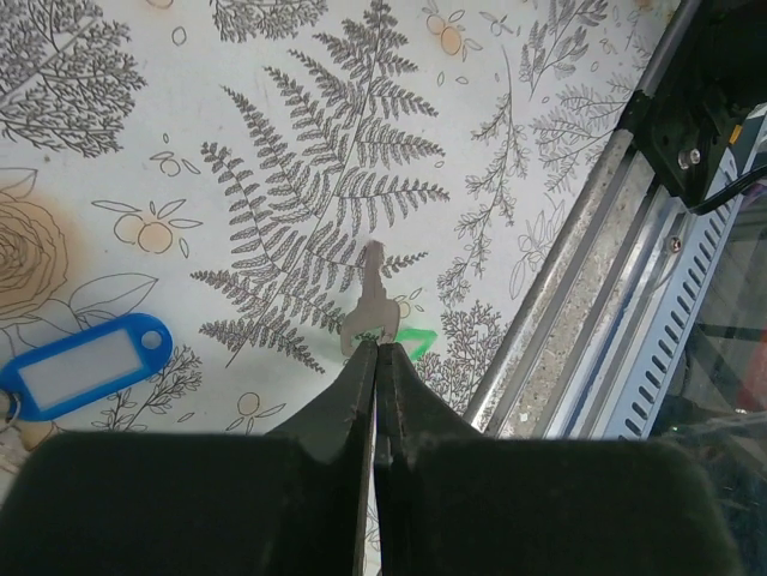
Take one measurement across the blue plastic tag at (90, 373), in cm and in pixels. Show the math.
Physical size ≈ 2.2 cm
Opposite edges: (74, 334), (101, 398)
Size in pixels = sqrt((101 - 74)^2 + (398 - 334)^2) = 69 px
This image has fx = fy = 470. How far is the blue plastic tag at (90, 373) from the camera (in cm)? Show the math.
Distance from the camera = focal length * physical size / size in pixels = 470 * 2.2 / 69 = 15.0 cm
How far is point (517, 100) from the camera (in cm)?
23.2
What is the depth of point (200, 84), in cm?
16.1
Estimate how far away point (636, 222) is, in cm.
28.1
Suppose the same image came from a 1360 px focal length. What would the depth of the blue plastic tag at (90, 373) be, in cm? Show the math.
Distance from the camera = focal length * physical size / size in pixels = 1360 * 2.2 / 69 = 43.4 cm
